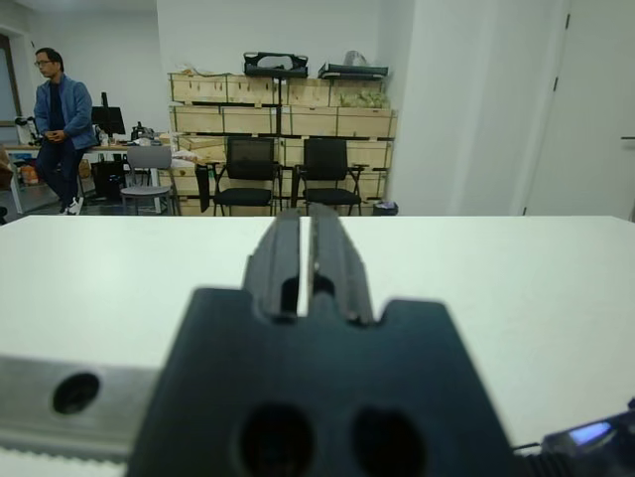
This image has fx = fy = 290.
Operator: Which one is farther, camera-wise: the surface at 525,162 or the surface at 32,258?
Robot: The surface at 525,162, it's more distant.
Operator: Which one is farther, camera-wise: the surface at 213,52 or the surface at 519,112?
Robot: The surface at 213,52, it's more distant.
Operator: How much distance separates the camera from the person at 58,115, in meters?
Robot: About 2.47 metres from the camera.
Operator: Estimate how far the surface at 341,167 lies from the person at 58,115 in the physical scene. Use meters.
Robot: 2.47 metres
